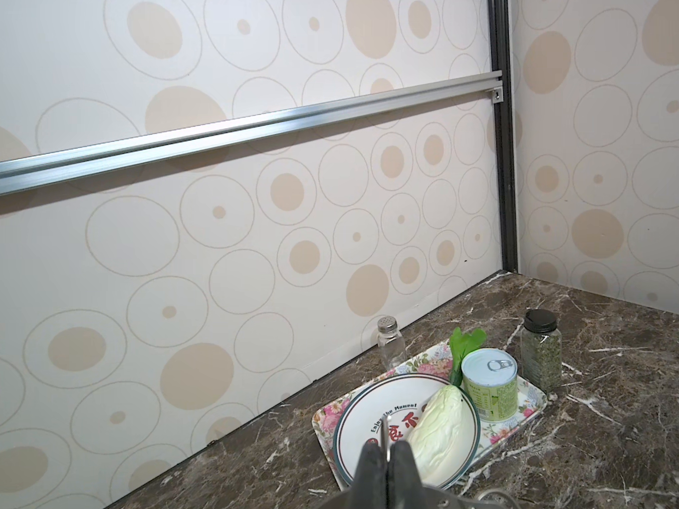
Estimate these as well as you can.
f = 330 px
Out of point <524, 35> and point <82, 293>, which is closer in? point <82, 293>
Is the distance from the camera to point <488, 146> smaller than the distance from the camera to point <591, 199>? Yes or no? no
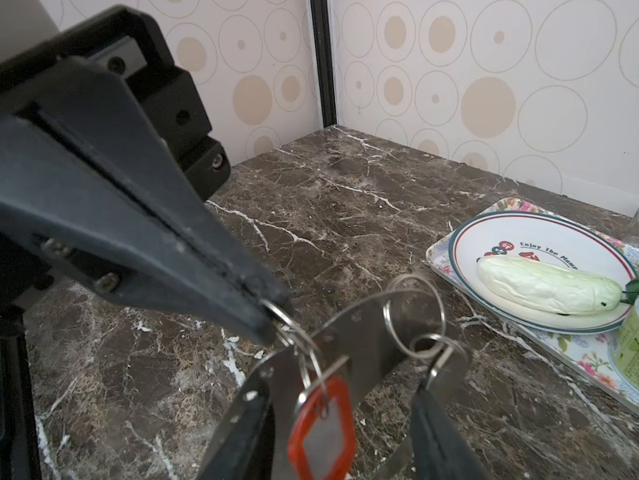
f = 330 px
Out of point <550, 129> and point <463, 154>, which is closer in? point <550, 129>
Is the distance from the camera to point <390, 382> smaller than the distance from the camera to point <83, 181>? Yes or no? no
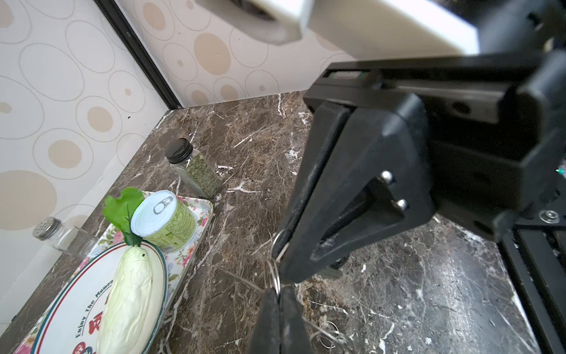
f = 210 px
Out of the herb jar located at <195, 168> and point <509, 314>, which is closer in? point <509, 314>
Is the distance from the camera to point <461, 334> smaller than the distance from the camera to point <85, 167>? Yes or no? yes
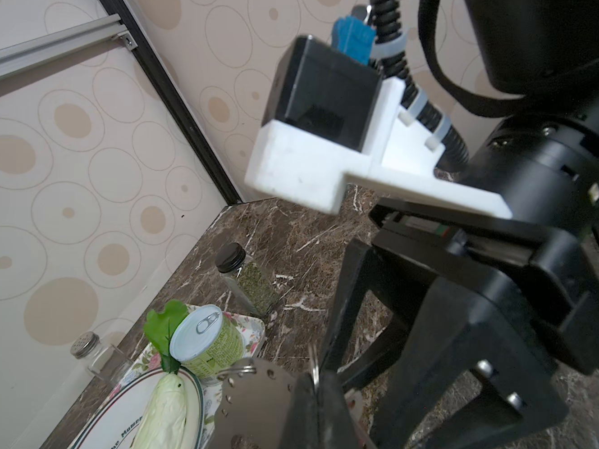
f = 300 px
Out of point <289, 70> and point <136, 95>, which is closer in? point <289, 70>
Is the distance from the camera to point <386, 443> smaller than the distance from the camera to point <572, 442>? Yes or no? yes
